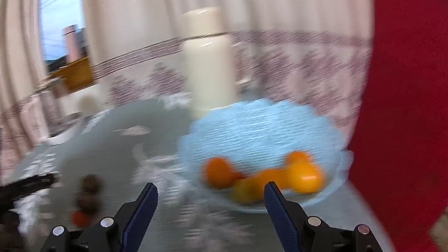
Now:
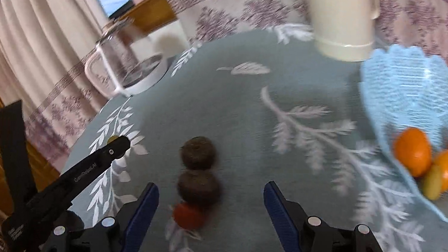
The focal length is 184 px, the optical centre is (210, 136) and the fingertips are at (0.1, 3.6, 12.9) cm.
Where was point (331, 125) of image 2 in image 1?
[177, 165]
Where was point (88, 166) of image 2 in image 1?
[31, 182]
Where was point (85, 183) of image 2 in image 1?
[28, 192]
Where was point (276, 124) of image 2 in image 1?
[135, 168]
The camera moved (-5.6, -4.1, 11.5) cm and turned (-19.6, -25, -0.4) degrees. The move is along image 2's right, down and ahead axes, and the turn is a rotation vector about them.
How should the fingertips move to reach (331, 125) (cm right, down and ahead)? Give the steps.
Same point in image 1: (177, 165)
Lens distortion: too large to triangulate
Estimated depth ≈ 16.7 cm
Right of the camera ≈ 13.0 cm
Down from the camera ≈ -1.2 cm
Offset = (right, down, depth) - fingertips = (13.0, -1.2, 16.7) - (0.1, 3.6, 12.9) = (12.9, -4.8, 3.8) cm
Would closing now pinch that exact spot? no
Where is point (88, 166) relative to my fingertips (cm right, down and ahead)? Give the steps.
Same point in image 1: (31, 182)
Lens distortion: too large to triangulate
Estimated depth ≈ 12.1 cm
Right of the camera ≈ -9.6 cm
Down from the camera ≈ 2.4 cm
Offset = (right, down, depth) - fingertips = (-9.6, 2.4, 12.1) - (0.1, 3.6, 12.9) = (-9.7, -1.2, -0.8) cm
Would closing now pinch that exact spot? no
